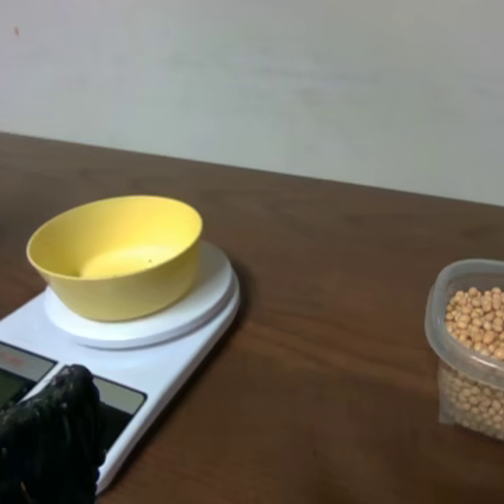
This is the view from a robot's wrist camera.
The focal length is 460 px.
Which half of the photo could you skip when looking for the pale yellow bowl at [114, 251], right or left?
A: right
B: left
A
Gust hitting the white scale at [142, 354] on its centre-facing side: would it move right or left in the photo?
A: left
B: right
A
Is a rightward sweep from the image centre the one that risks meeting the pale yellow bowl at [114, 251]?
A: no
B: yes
A
